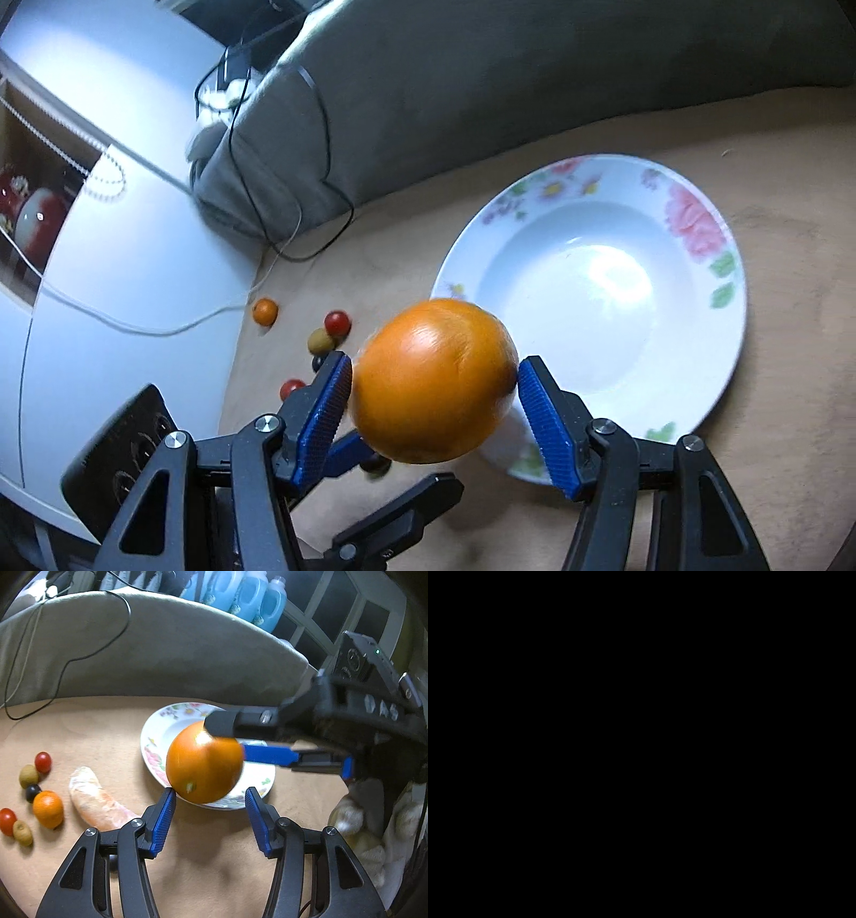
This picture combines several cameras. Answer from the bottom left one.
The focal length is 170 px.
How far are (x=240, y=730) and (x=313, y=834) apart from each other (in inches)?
2.72

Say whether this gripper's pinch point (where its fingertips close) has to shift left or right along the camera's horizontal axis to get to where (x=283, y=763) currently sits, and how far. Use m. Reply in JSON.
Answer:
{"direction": "right", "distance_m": 0.065}

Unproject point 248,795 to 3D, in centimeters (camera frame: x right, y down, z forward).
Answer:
(2.6, 3.3, 10.8)

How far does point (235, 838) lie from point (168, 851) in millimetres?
73

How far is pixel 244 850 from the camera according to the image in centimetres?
14.9

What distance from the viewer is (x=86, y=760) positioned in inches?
6.11

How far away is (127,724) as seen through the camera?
0.219 meters

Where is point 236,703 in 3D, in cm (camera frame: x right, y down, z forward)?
(6.0, -10.7, 38.2)

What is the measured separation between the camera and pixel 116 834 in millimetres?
67

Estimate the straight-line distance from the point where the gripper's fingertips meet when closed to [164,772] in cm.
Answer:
5.9

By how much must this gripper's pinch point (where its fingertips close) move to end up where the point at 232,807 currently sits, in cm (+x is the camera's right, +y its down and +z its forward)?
(2.0, 2.2, 1.9)

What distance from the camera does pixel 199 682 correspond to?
1.004 ft

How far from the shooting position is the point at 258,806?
0.298ft

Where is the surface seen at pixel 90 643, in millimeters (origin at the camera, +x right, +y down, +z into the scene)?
(-185, -163, 164)

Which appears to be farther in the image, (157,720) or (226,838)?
(157,720)

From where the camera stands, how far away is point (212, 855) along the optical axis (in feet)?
0.455

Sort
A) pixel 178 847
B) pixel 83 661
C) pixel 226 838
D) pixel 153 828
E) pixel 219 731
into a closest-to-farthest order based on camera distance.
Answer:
pixel 153 828 → pixel 219 731 → pixel 178 847 → pixel 226 838 → pixel 83 661

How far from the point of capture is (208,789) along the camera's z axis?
0.332 feet

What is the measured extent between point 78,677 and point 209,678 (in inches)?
9.82

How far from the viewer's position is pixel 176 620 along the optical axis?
7.70 inches

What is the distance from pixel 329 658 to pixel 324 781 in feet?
5.908

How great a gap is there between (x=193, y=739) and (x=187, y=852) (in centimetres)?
10.9

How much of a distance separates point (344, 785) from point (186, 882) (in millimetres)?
414

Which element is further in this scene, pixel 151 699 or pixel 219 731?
pixel 151 699

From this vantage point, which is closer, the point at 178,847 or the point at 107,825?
the point at 107,825

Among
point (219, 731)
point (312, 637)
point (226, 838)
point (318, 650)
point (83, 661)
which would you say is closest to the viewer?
point (219, 731)

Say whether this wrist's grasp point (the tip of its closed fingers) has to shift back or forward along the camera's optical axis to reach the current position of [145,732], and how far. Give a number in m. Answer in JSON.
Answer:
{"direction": "forward", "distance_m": 0.055}
